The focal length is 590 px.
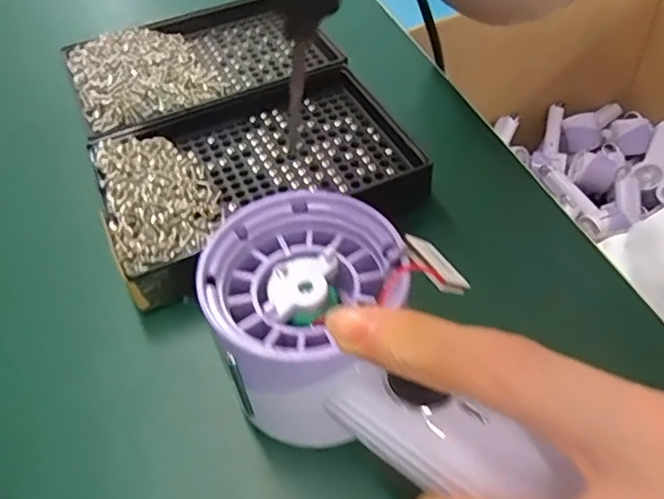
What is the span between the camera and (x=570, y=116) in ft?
3.837

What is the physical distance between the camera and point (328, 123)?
28.8cm

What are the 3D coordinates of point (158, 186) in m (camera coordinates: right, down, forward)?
(-0.073, -0.026, 0.248)

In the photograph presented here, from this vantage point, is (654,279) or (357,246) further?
(654,279)

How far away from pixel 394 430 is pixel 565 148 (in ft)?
3.617

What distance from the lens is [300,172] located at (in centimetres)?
26.7

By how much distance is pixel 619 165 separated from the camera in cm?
106.9

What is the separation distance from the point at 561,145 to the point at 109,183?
105.3cm

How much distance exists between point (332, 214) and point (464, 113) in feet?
0.575

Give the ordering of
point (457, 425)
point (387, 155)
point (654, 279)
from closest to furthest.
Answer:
point (457, 425) → point (387, 155) → point (654, 279)

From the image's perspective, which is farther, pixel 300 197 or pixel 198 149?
pixel 198 149

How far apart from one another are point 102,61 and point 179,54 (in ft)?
0.141

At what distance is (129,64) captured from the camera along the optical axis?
303mm

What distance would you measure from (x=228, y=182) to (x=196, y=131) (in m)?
0.041

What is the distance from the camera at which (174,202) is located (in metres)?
0.245

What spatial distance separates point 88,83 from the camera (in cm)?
29.4

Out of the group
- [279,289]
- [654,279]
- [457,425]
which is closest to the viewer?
[457,425]

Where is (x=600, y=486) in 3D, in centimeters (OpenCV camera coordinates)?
(5.6, 4.9, 12.3)

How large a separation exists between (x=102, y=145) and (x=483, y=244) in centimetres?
17.9

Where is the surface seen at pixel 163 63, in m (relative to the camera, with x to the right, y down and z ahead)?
(-0.089, -0.098, 0.312)

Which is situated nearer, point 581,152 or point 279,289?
point 279,289

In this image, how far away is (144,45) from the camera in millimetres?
323

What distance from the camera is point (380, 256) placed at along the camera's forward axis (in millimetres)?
186
